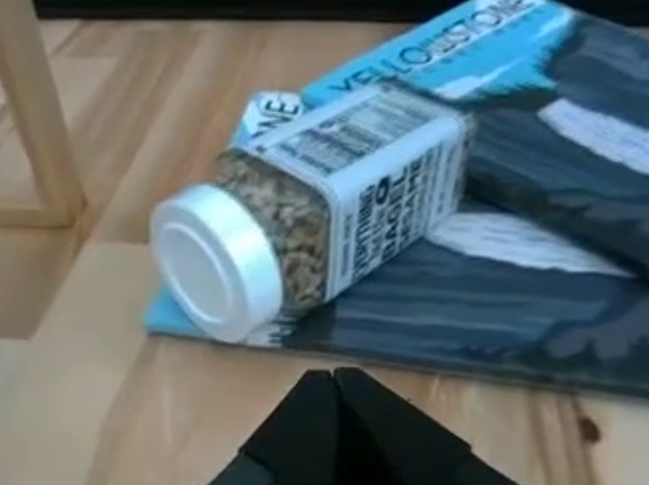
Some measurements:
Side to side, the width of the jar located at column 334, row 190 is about fifty-three millimetres.
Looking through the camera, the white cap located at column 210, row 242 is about one hundred sixty-nine millimetres away.
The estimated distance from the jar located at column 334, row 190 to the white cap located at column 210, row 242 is thirty-eight millimetres.
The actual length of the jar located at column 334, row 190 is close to one hundred nine millimetres.
